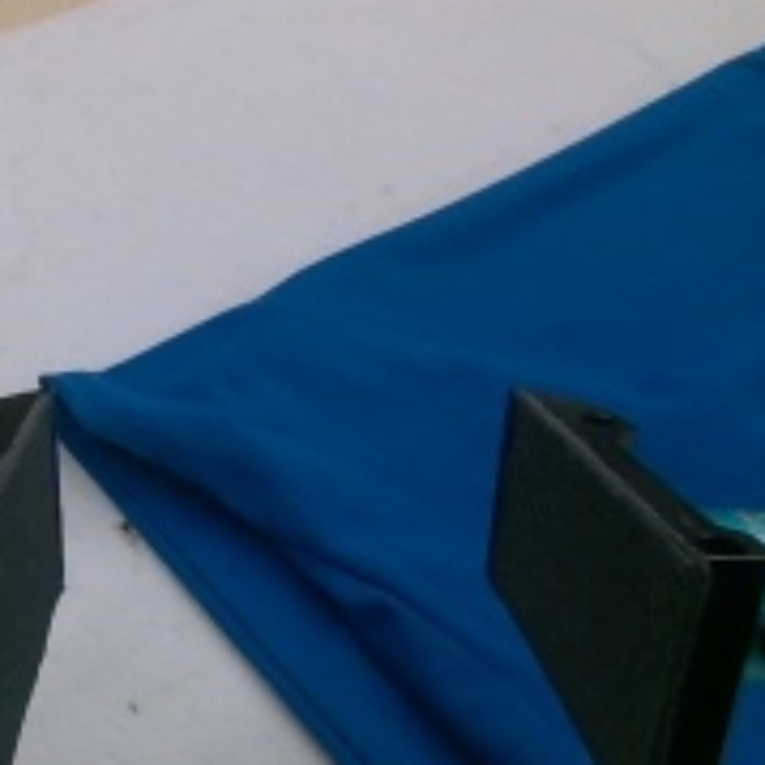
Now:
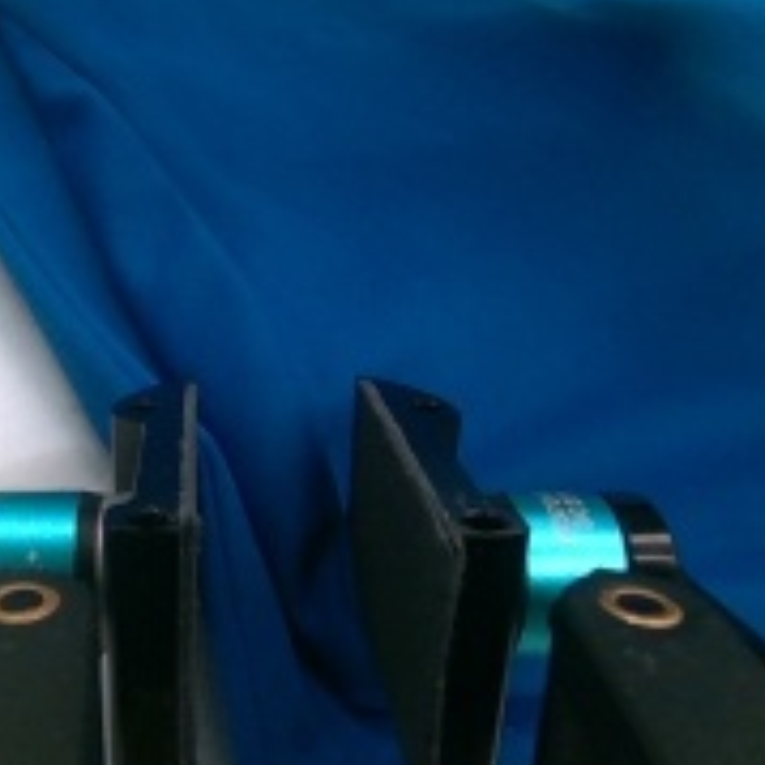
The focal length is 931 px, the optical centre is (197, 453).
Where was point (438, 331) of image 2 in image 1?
hidden
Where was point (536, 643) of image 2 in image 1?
on the gripper
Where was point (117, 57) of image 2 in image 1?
[371, 552]
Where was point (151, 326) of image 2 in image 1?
out of view
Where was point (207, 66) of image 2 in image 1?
[430, 537]
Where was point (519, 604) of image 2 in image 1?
on the gripper
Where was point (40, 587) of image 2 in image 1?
on the gripper
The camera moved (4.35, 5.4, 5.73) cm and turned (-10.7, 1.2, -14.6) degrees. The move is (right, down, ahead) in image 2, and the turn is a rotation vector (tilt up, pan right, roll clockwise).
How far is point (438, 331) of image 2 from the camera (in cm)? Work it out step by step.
In image 1: hidden, so can't triangulate
Depth by eye: about 12.2 cm
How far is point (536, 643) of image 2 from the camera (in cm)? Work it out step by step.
In image 1: it moves with the camera, so can't triangulate
Depth by eye: about 7.7 cm
